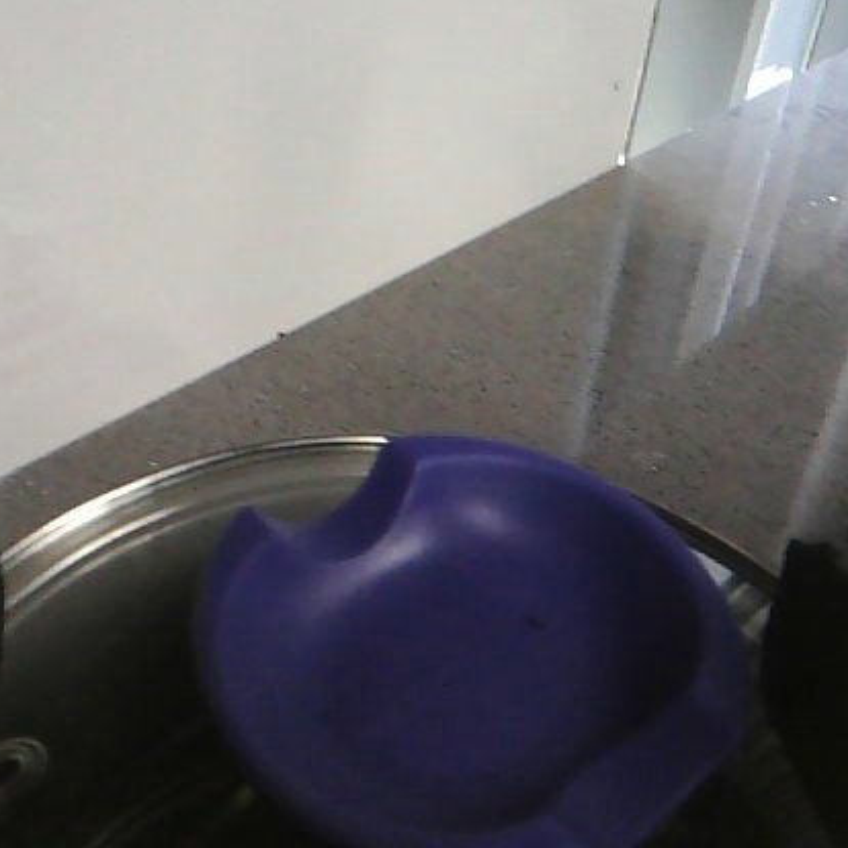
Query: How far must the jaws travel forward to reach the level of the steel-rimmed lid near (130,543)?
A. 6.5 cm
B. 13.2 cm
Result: A. 6.5 cm
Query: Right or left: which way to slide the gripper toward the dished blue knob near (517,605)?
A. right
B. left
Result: A. right
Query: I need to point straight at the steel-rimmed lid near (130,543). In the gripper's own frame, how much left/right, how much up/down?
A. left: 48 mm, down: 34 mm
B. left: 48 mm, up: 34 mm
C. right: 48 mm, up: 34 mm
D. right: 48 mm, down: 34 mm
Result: A. left: 48 mm, down: 34 mm
